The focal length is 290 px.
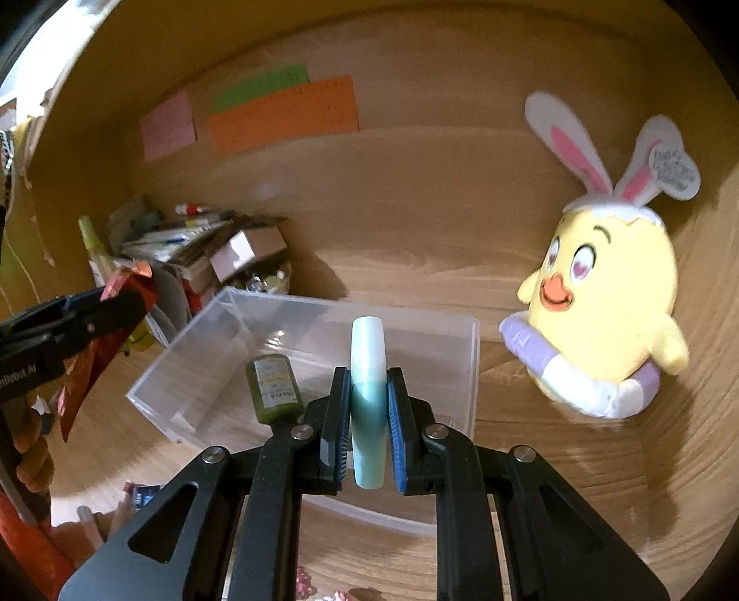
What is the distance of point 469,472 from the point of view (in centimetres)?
5.6

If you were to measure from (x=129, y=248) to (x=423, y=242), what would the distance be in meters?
0.40

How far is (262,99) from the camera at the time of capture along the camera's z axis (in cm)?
25.0

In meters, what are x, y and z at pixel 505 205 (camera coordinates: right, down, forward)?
(0.144, -0.105, 0.254)

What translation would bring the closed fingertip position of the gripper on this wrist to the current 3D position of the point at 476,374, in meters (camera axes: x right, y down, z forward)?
(0.072, 0.007, 0.042)

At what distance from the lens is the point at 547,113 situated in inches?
6.58

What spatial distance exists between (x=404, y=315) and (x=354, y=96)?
8.77 inches

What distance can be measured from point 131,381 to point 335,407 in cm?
37.7

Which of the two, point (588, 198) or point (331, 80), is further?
point (331, 80)

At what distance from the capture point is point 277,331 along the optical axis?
299 millimetres

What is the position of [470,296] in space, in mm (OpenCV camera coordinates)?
(129, -13, 330)

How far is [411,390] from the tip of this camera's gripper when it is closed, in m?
0.14

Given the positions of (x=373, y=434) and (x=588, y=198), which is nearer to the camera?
(x=373, y=434)

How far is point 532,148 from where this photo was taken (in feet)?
0.68

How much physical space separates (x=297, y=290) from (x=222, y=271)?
0.12 metres

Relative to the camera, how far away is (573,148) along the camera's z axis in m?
0.17

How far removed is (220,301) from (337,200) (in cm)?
17.2

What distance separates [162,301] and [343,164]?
10.76 inches

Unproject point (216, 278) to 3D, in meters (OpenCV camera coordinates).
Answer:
(-0.198, -0.039, 0.343)

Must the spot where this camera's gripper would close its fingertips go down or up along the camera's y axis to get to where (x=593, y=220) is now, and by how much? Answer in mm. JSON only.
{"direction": "up", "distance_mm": 100}

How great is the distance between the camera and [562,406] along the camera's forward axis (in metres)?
0.21

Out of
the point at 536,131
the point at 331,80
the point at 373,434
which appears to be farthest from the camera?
the point at 331,80

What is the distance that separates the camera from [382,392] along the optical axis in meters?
0.10

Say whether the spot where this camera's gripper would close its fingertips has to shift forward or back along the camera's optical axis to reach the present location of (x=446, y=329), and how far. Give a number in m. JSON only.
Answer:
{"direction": "forward", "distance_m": 0.097}

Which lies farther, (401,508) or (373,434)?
(401,508)

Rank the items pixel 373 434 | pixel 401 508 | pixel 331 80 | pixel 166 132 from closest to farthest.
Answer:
pixel 373 434, pixel 401 508, pixel 331 80, pixel 166 132

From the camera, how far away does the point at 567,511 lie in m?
0.04
